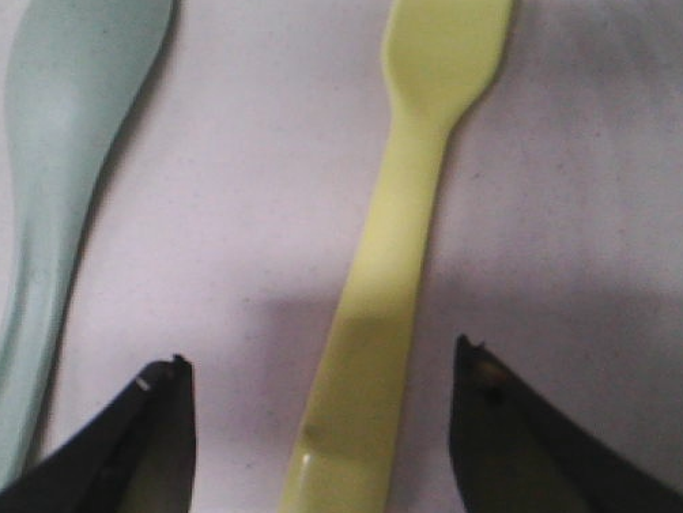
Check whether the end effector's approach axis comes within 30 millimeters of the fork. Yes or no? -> No.
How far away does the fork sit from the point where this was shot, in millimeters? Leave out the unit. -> 145
